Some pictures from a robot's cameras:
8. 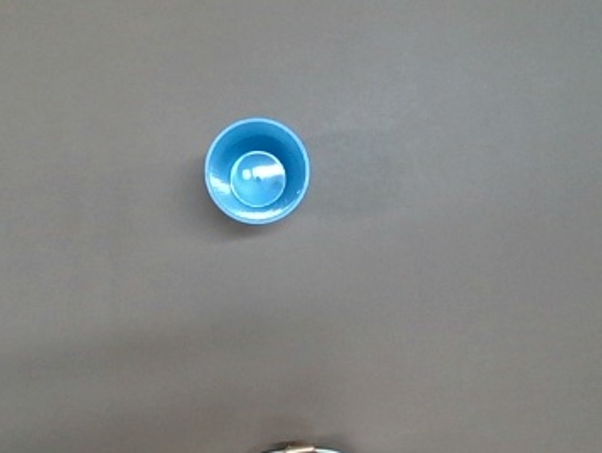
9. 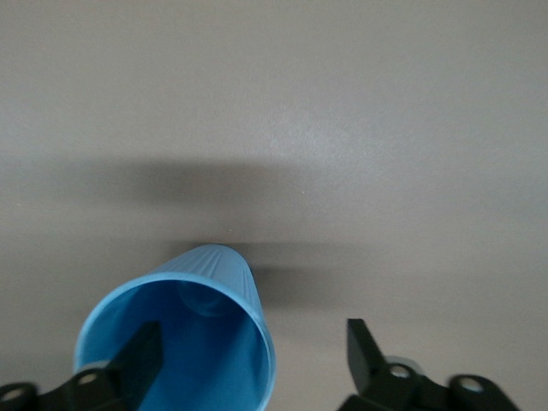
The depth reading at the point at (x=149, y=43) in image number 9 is twenty-one centimetres.
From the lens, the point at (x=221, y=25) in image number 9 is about twenty-one centimetres away.
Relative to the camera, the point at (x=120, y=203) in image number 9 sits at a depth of twenty-two centimetres.
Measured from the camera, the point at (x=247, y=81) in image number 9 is twenty-one centimetres away.
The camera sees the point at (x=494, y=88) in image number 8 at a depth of sixty-four centimetres.
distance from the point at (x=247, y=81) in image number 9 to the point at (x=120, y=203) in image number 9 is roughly twelve centimetres
